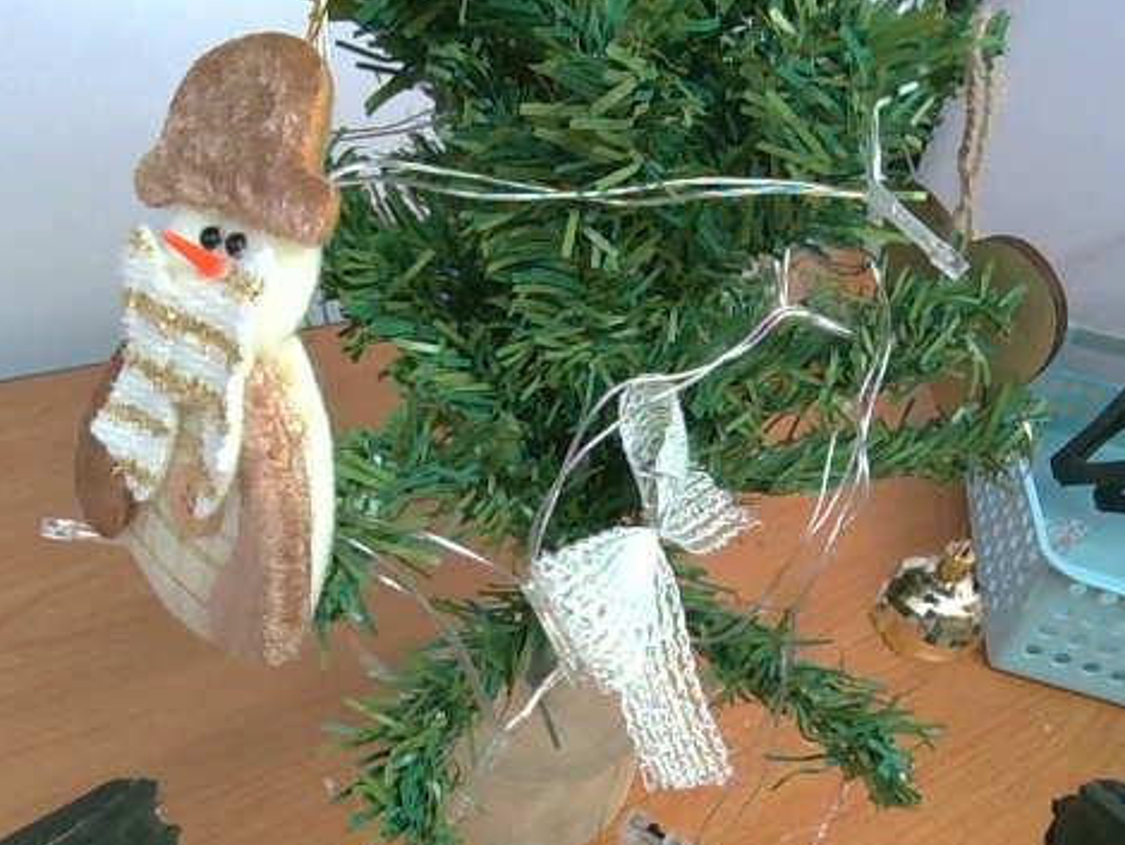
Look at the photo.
(1) What's the distance between the small gold bell at (929, 611) and the tree at (585, 56) (centimeters)? Tell me briefly.
Solution: 22.2 cm or so.
(2) Before I do anything, I need to know how wide the small gold bell at (929, 611) is. Answer in centimeters. Tell me briefly.
Solution: Approximately 3.6 cm.
(3) Please compare the small gold bell at (929, 611) and the tree at (585, 56) and say which is nearer to the camera. Tell me briefly.
Solution: It looks like the tree is nearer.
